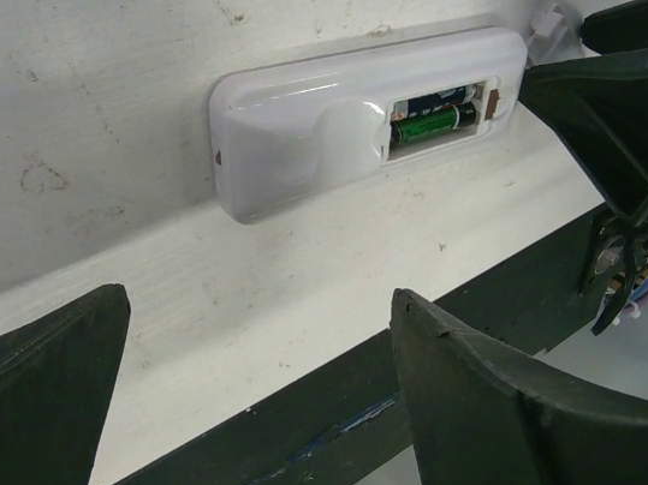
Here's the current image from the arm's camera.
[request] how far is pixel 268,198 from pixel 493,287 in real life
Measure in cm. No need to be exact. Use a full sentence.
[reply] Taking depth into account, pixel 493,287 and pixel 268,198 are 21 cm apart.
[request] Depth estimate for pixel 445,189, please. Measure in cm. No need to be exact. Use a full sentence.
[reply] Seen from the camera, pixel 445,189 lies at a depth of 25 cm.
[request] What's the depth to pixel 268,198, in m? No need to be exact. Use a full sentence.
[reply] The estimated depth of pixel 268,198 from the camera is 0.17 m.
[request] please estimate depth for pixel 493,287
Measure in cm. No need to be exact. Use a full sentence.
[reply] The z-distance from the camera to pixel 493,287 is 33 cm.
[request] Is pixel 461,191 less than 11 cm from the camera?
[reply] no
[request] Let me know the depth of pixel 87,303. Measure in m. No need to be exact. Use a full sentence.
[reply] The range from the camera to pixel 87,303 is 0.12 m.
